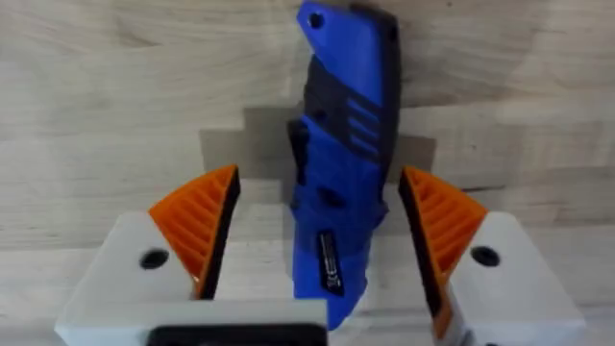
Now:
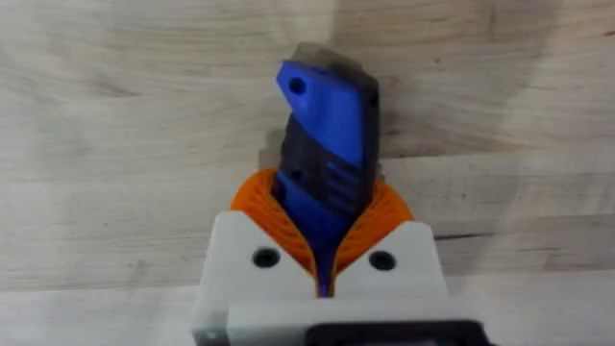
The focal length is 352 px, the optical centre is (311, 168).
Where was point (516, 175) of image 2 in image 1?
[526, 124]
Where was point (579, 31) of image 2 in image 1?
out of view
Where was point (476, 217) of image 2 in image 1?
[486, 169]
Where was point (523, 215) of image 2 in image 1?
[532, 167]
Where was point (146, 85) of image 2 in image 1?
[165, 33]
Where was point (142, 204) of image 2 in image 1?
[160, 158]
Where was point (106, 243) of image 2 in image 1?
[123, 200]
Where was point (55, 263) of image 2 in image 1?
[74, 221]
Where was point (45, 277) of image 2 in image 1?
[64, 235]
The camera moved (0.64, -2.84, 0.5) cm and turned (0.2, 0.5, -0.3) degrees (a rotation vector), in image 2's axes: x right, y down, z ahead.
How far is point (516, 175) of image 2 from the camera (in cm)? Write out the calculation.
Same point in image 1: (526, 124)
Lens distortion: small
Corrected for the turn = (526, 124) rotated by (-0.2, -0.5, 0.3) degrees = (522, 127)
Shift in y = 127 − 175 = -48 px
Pixels from centre = 127 − 168 = -41 px
Depth = (focal length × move down − pixels from centre × move ahead) / shift = (352 × (-2.84) − (-41) × 0.5) / (-48) = (-999.68 − (-20.5)) / (-48) = -979.18 / (-48) = 20.4 cm
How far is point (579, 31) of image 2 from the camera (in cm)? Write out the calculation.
Same point in image 1: out of view, so can't triangulate
Estimated depth ≈ 16.5 cm
